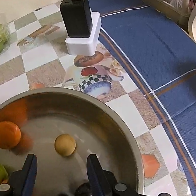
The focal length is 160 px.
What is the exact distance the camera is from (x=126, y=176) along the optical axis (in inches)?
5.94

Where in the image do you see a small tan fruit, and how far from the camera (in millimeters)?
(65, 145), 167 millimeters

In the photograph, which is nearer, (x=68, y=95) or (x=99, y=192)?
(x=99, y=192)

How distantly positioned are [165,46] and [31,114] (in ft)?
0.89

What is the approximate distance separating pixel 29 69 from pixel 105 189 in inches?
9.92

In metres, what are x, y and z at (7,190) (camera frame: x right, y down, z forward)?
(-0.045, 0.047, 0.059)

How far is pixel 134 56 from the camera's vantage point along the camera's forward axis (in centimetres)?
26.1

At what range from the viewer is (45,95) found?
194 mm

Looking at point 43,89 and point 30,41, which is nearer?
point 43,89

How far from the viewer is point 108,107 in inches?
6.96

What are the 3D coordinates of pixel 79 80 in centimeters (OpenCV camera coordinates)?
(-2.8, -2.7, 23.8)

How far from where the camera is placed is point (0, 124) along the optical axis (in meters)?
0.17

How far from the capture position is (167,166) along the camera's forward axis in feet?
0.55

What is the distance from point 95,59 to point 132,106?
105 millimetres

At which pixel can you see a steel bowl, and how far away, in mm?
[127,132], 160 mm

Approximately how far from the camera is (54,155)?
18.0 centimetres

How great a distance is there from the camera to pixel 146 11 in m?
0.35

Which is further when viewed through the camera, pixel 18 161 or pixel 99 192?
pixel 18 161

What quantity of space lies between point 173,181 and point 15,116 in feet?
0.76
